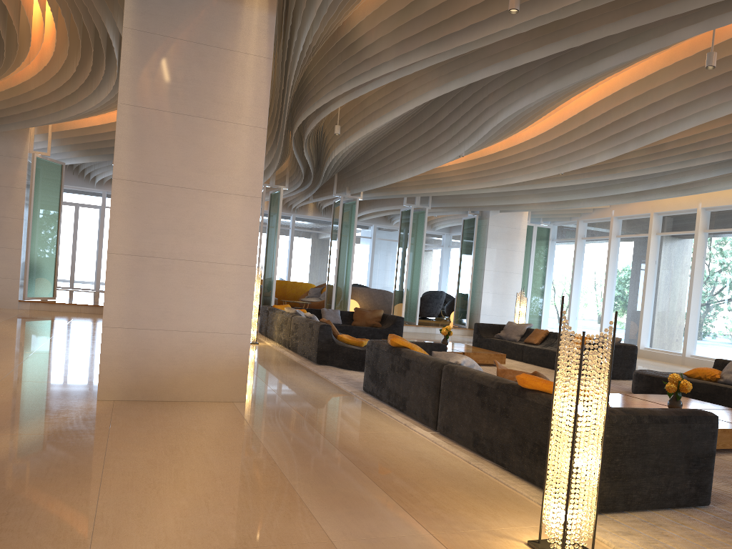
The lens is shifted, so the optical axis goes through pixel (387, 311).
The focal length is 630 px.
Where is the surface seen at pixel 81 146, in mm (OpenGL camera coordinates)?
(-6946, 3742, -14384)

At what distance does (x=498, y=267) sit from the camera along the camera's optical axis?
1778 centimetres

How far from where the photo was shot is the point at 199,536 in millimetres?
2797

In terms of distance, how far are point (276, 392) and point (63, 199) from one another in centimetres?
1741

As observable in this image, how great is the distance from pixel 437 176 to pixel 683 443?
453 inches

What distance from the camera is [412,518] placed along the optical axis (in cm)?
324

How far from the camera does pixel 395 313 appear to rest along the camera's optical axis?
1776 cm

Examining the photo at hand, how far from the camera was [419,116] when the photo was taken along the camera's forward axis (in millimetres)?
10614

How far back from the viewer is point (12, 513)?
2.87 m

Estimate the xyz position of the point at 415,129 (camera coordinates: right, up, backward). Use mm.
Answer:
(493, 3225, -11271)

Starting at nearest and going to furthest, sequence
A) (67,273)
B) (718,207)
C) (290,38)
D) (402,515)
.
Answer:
1. (402,515)
2. (290,38)
3. (718,207)
4. (67,273)

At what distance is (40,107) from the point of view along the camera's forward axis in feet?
35.9

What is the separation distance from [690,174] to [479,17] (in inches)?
282

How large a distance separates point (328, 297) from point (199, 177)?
1148 cm

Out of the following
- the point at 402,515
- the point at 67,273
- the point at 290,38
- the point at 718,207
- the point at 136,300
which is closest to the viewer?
the point at 402,515

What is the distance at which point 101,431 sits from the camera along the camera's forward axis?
4.40 metres

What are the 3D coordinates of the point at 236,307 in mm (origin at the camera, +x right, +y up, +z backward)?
(-1369, 30, -5749)

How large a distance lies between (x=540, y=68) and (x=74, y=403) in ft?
19.1

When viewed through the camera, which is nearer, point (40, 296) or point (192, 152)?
point (192, 152)

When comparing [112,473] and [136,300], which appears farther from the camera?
[136,300]

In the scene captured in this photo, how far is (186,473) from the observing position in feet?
12.0

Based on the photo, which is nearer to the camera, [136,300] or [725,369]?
[136,300]

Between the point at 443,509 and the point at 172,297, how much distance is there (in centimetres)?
327
